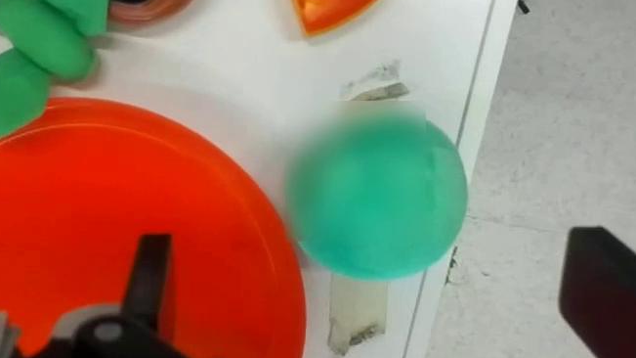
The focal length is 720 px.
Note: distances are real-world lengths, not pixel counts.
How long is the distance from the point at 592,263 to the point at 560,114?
1.07 meters

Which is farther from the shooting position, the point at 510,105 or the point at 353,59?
the point at 510,105

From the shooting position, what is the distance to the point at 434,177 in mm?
255

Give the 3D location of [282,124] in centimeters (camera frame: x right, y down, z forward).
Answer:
(-1.5, -2.3, 30.2)

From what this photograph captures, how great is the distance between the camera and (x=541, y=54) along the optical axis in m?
1.15

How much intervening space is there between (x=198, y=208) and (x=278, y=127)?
1.90 inches

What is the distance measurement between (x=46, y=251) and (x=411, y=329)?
0.16 metres

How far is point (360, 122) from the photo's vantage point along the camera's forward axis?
27.3cm

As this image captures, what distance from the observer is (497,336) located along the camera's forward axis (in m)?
1.25

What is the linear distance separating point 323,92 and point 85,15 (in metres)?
0.10

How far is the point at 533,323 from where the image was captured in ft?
4.10

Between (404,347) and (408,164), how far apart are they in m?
0.10

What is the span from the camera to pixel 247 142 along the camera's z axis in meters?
0.30

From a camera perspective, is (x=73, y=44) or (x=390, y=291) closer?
(x=73, y=44)

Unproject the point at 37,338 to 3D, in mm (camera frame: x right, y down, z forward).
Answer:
(-125, 71, 307)

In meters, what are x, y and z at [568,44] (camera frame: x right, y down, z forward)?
(0.379, -0.206, 1.145)

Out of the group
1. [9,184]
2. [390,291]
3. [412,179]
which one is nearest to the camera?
[412,179]

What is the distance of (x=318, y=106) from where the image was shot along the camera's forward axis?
0.30 meters

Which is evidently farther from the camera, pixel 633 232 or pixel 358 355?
pixel 633 232

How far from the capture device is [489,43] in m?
0.30

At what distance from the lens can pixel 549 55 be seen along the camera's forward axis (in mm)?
1147

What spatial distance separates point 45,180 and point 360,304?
0.15 meters

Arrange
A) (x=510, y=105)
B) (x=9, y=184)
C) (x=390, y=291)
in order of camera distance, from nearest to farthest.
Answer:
(x=9, y=184) < (x=390, y=291) < (x=510, y=105)
